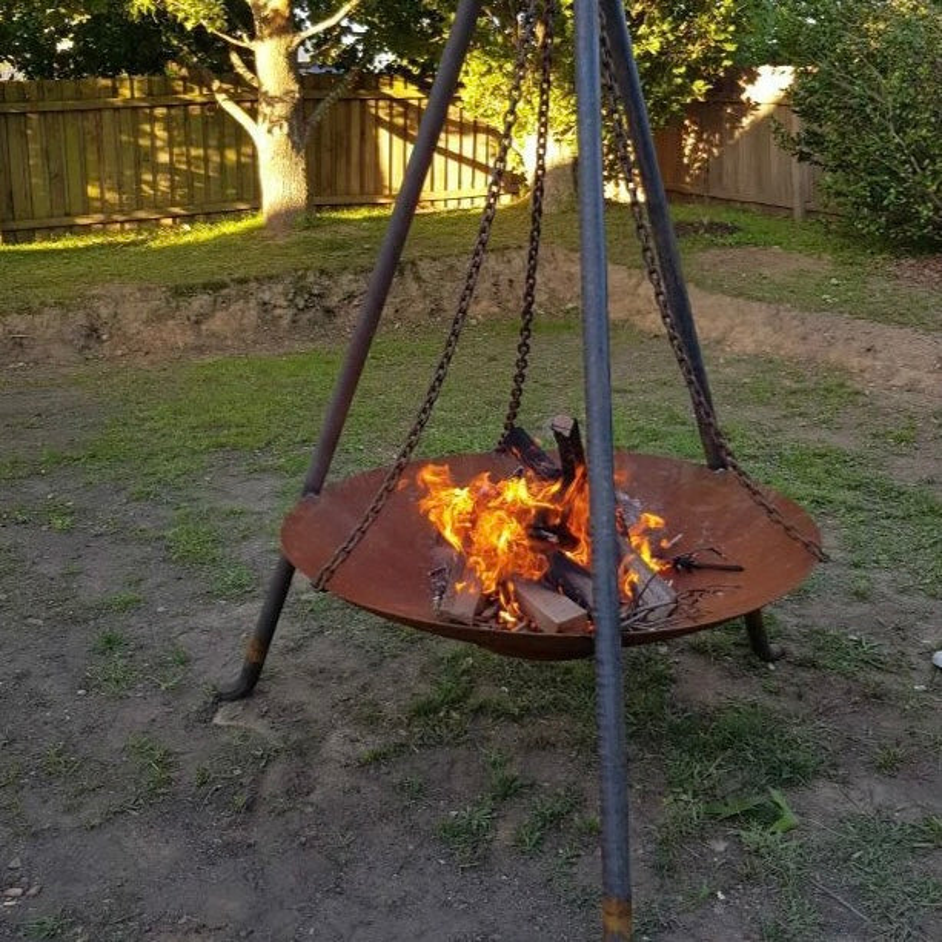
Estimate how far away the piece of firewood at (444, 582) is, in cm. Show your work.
Edge pixels: (445, 544), (437, 611)
Physical size ≈ 20.3 cm
Size in the image = √((445 - 437)² + (611 - 544)²) = 67 px
Focal length ≈ 1190 px
Depth = focal length · physical size / size in the image = 1190 · 20.3 / 67 = 360.6 cm
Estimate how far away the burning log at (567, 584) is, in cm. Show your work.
Edge pixels: (553, 552), (590, 611)
Physical size ≈ 19.4 cm
Size in the image = √((590 - 553)² + (611 - 552)²) = 70 px
Depth = focal length · physical size / size in the image = 1190 · 19.4 / 70 = 329.8 cm
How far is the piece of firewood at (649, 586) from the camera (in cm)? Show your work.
Edge pixels: (634, 552), (652, 620)
Physical size ≈ 19.2 cm
Size in the image = √((652 - 634)² + (620 - 552)²) = 70 px
Depth = focal length · physical size / size in the image = 1190 · 19.2 / 70 = 326.4 cm
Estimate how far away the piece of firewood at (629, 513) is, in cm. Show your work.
Edge pixels: (619, 489), (624, 531)
Physical size ≈ 13.0 cm
Size in the image = √((624 - 619)² + (531 - 489)²) = 42 px
Depth = focal length · physical size / size in the image = 1190 · 13.0 / 42 = 368.3 cm
